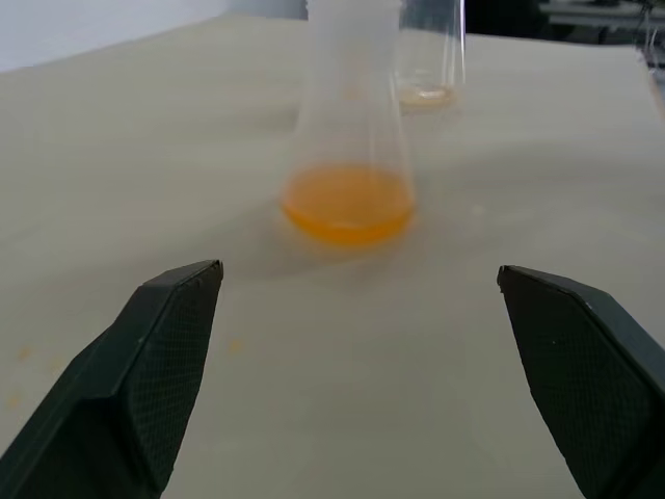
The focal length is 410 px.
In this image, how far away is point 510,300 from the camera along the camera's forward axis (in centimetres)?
9.9

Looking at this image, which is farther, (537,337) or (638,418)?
(537,337)

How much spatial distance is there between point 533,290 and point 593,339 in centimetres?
2.2

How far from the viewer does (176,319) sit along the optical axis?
0.072 meters

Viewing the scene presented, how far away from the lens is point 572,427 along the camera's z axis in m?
0.071

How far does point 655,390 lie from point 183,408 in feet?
0.247

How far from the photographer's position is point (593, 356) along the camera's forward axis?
0.217ft

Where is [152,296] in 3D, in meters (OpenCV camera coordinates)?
(-0.032, 0.008, 0.072)

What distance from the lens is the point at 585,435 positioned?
6.7 centimetres

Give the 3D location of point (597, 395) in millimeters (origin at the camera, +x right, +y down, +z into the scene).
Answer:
(43, 23, 65)

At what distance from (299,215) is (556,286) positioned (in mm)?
188

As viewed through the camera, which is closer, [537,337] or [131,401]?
[131,401]

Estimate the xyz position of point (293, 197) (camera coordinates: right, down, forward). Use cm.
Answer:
(-2.5, -3.5, 26.2)

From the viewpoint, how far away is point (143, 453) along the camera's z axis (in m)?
0.061

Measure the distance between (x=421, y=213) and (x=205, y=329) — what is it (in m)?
0.204

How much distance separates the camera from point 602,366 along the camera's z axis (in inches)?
2.54

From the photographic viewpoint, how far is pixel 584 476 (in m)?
0.068

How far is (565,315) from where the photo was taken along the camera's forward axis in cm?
7.5

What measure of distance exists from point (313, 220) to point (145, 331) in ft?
0.620

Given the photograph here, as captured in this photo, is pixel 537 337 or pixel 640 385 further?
pixel 537 337

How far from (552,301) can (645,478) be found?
0.032 metres
